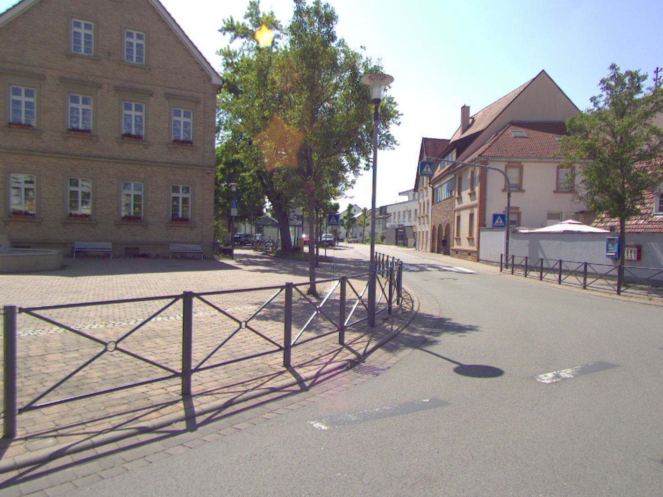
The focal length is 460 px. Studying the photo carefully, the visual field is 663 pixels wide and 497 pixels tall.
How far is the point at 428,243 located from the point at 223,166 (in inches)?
937

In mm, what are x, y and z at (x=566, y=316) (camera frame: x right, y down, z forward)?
(4921, 1371, 9751)

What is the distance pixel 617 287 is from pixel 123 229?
22.5m

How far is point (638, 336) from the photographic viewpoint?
25.5 feet

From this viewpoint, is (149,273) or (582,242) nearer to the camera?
(149,273)

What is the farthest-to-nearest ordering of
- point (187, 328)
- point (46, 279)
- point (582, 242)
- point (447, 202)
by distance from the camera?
point (447, 202) > point (582, 242) > point (46, 279) > point (187, 328)

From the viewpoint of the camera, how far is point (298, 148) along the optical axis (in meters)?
12.0

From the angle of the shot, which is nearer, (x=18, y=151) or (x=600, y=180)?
(x=600, y=180)

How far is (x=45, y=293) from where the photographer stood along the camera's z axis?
10263mm

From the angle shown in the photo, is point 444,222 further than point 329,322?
Yes

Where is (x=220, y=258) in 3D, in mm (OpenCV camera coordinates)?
(-5657, 495, 23341)

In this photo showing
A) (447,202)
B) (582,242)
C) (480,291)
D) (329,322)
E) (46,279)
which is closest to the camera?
(329,322)

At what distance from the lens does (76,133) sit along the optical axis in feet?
75.9

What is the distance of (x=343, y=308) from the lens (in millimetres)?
10032

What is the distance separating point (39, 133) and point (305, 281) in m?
17.0

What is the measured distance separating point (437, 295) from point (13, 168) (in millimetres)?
21154

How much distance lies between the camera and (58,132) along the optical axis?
22818 mm

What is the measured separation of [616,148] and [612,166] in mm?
671

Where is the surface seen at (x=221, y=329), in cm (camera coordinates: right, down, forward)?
(-185, 129, 763)

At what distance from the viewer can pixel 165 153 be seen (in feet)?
82.3

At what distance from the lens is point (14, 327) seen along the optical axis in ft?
22.6

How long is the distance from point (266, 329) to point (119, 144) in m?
20.3

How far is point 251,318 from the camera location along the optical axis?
859cm
